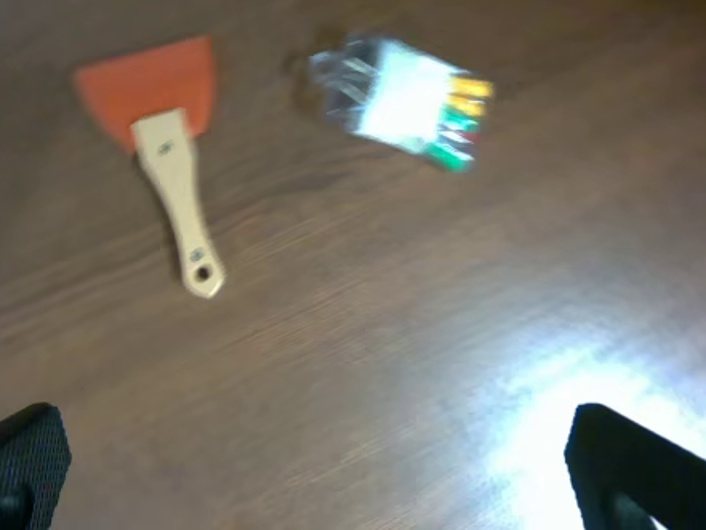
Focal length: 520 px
Prompt: Suppose a check flags an error unless the wooden tool handle at (165,148) sits right of the gripper from the camera's view. Would the check pass?
Response: no

Prompt: Left or right: which direction should I push the orange scraper at (148,88) to widen its gap from the photo's centre line?
Response: left

